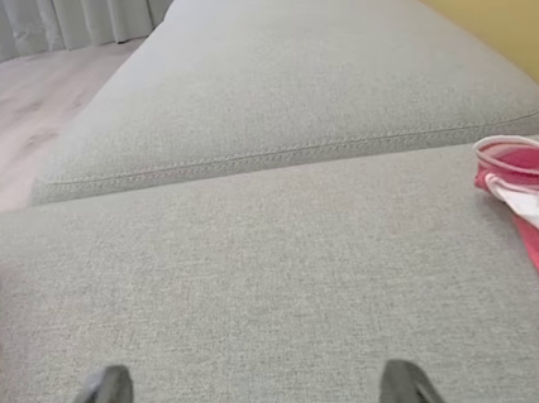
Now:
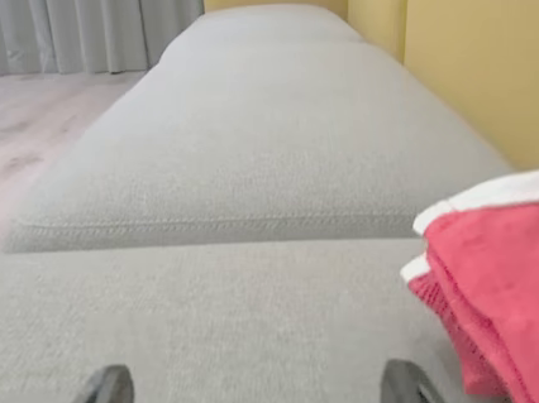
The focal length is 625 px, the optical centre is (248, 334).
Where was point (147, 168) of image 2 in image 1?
[160, 116]
